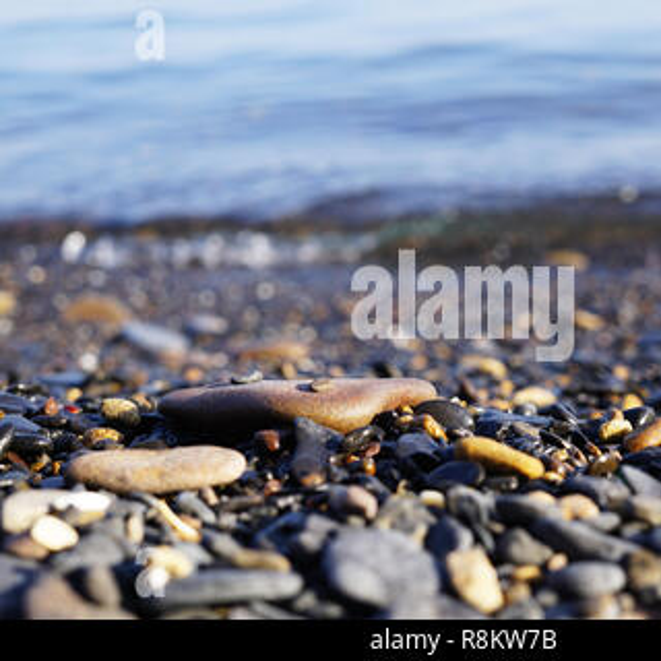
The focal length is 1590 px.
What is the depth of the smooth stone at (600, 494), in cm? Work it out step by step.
Endpoints: (562, 484), (629, 497)
True size ~ 2.2 cm
Apparent size = sqrt((629 - 562)**2 + (497 - 484)**2) = 68 px
Depth = focal length * true size / apparent size = 1590 * 2.2 / 68 = 51.4 cm
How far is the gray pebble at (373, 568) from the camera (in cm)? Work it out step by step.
Endpoints: (322, 562), (439, 574)
True size ~ 3.5 cm
Apparent size = sqrt((439 - 322)**2 + (574 - 562)**2) = 118 px
Depth = focal length * true size / apparent size = 1590 * 3.5 / 118 = 47.2 cm
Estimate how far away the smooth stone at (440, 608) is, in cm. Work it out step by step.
Endpoints: (381, 615), (485, 615)
True size ~ 3.1 cm
Apparent size = 485 - 381 = 104 px
Depth = focal length * true size / apparent size = 1590 * 3.1 / 104 = 47.4 cm
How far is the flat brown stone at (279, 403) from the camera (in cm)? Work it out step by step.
Endpoints: (160, 399), (437, 397)
True size ~ 10.0 cm
Apparent size = sqrt((437 - 160)**2 + (399 - 397)**2) = 277 px
Depth = focal length * true size / apparent size = 1590 * 10.0 / 277 = 57.4 cm
